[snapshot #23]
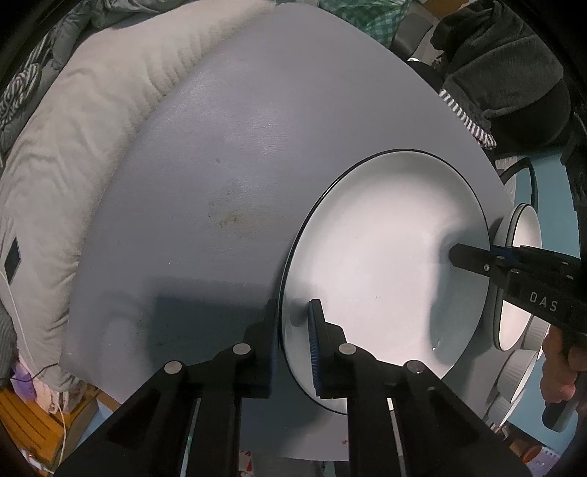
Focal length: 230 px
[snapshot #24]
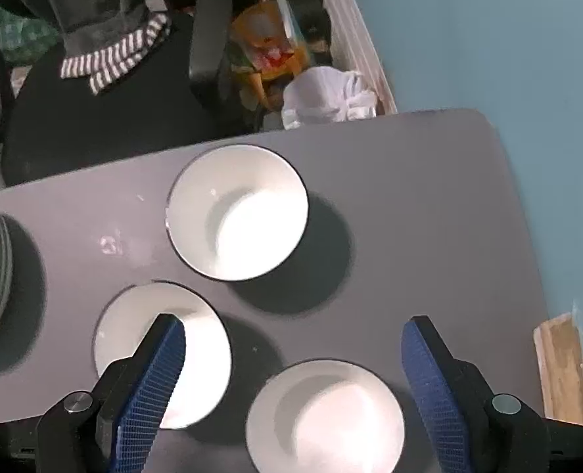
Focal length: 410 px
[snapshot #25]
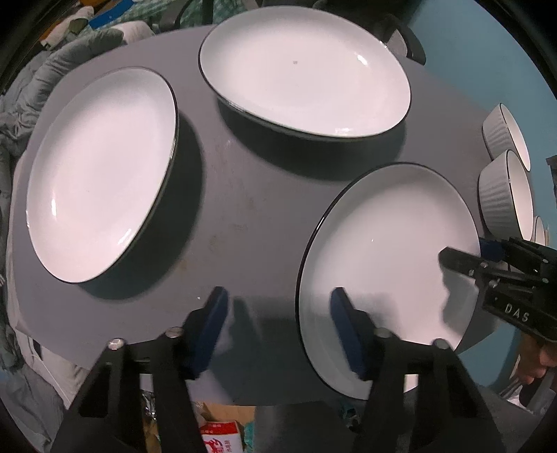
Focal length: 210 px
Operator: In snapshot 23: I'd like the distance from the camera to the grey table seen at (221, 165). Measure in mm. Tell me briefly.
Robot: Approximately 121 mm.
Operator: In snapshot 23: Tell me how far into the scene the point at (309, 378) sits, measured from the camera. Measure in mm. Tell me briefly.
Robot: Depth: 113 mm.
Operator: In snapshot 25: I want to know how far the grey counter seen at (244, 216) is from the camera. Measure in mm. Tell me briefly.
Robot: The depth is 171 mm.
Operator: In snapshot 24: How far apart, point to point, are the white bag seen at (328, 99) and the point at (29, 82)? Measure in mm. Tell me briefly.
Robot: About 659 mm apart.
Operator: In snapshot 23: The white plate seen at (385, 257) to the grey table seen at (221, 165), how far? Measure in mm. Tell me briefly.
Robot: About 119 mm, straight-line.
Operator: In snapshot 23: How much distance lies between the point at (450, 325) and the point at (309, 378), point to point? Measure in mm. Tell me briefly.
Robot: I get 130 mm.
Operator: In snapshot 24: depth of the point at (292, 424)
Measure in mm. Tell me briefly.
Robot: Roughly 306 mm from the viewpoint.
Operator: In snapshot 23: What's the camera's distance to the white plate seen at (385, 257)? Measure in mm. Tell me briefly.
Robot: Looks like 141 mm.
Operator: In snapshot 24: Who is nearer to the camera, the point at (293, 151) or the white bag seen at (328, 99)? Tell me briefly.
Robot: It's the point at (293, 151).
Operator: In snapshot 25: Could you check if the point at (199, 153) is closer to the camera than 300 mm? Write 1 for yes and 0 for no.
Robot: 1
